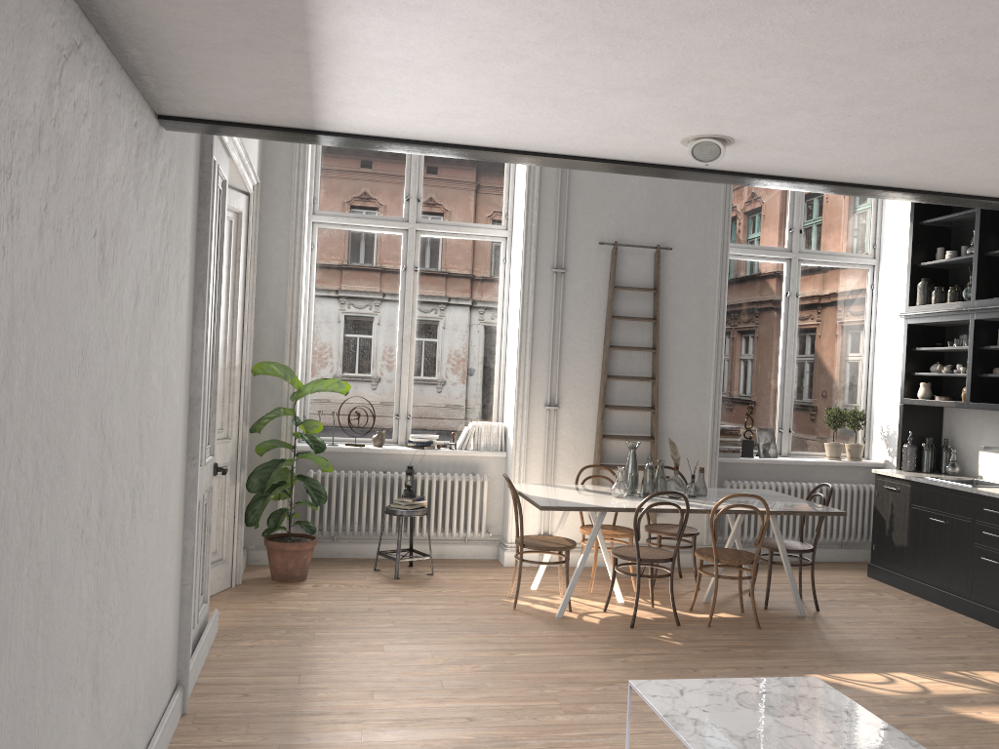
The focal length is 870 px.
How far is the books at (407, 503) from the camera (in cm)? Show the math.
Edge pixels: (392, 502), (427, 503)
True span ~ 27.6 cm
Span in pixels = sqrt((427 - 392)**2 + (503 - 502)**2) = 35 px
Distance = focal length * true span / span in pixels = 870 * 27.6 / 35 = 686.1 cm
